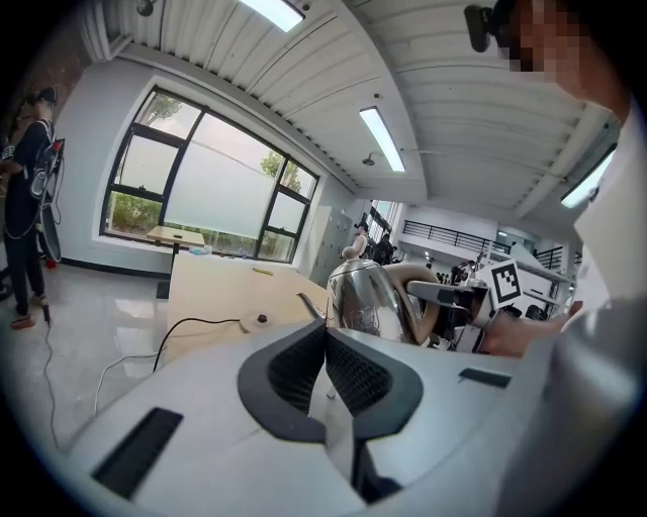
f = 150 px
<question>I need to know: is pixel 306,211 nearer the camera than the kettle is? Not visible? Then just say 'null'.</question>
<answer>no</answer>
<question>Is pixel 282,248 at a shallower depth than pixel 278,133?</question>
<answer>no</answer>
